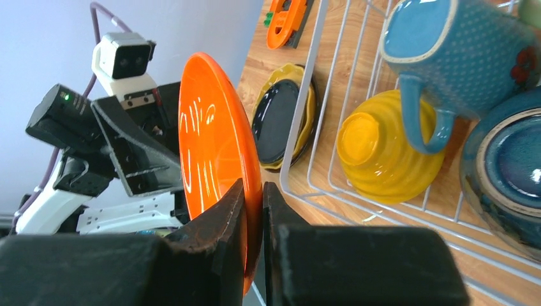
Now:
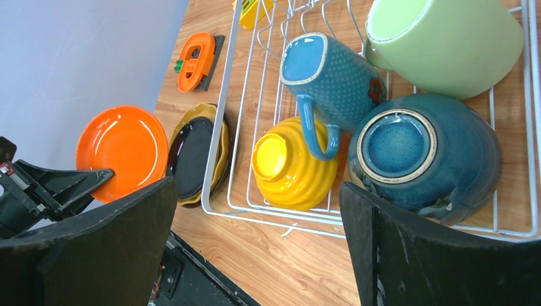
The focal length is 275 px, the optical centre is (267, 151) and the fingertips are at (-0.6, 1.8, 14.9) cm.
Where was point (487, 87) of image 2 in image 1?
out of view
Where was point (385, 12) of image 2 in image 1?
out of view
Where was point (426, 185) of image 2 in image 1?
out of view
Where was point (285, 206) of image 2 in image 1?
[371, 195]
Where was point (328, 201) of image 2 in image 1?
[424, 198]
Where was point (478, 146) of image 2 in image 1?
out of view
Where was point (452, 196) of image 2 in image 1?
out of view
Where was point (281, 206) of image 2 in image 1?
[366, 194]
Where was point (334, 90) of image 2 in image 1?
[455, 71]
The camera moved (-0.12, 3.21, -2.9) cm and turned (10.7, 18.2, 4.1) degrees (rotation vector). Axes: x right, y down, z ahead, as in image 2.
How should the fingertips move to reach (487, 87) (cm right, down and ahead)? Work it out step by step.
In image 1: out of view, so can't triangulate
Depth by eye ~ 22.1 cm
Right of the camera ~ 18.0 cm
Down from the camera ~ -5.3 cm
Offset = (right, down, depth) - fingertips = (18.0, -5.3, 22.1) - (-0.6, 1.8, 14.9) = (18.6, -7.1, 7.2) cm
Would the fingertips close on that exact spot? no
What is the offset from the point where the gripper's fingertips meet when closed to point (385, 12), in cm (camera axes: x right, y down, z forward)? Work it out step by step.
In image 1: out of view, so can't triangulate
Depth by eye ~ 20.7 cm
Right of the camera = (x - centre x) * depth / focal length = (385 - 267) * 20.7 / 275 = 8.9 cm
Down from the camera = (y - centre y) * depth / focal length = (12 - 151) * 20.7 / 275 = -10.5 cm
Offset = (right, down, depth) - fingertips = (8.9, -10.5, 20.7) - (-0.6, 1.8, 14.9) = (9.5, -12.3, 5.8) cm
Would the fingertips close on that exact spot? no
